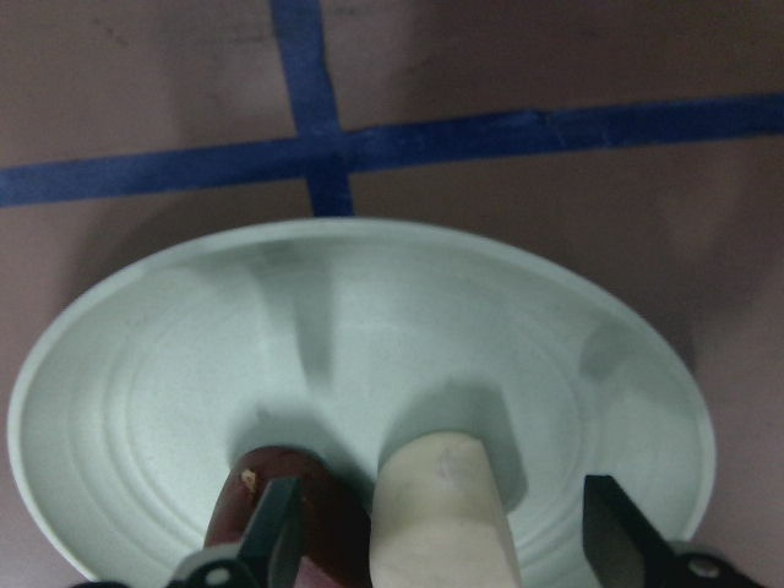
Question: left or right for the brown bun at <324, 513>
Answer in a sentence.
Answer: To reach the brown bun at <324, 513>, the hand has to go left.

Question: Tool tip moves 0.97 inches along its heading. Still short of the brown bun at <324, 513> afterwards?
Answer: No

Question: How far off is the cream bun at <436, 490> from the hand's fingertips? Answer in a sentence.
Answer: Distance from the claw tips to the cream bun at <436, 490> is estimated at 0.2 inches.

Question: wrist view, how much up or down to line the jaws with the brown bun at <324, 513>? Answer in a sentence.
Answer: In the tool frame, the up-or-down offset from the tool line to the brown bun at <324, 513> is 0.4 inches down.

